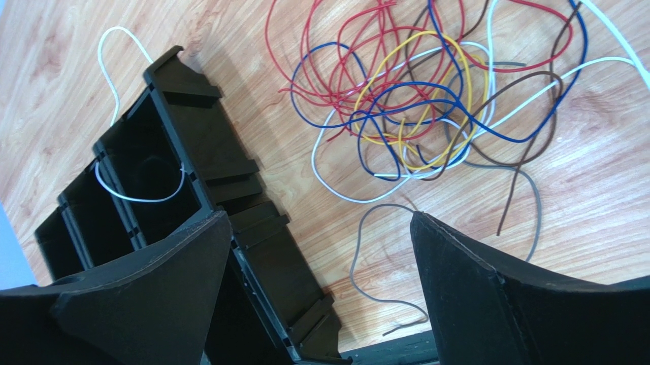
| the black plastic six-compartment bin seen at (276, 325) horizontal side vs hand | left |
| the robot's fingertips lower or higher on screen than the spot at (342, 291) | higher |
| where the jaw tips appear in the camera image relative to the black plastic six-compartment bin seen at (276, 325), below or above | above |
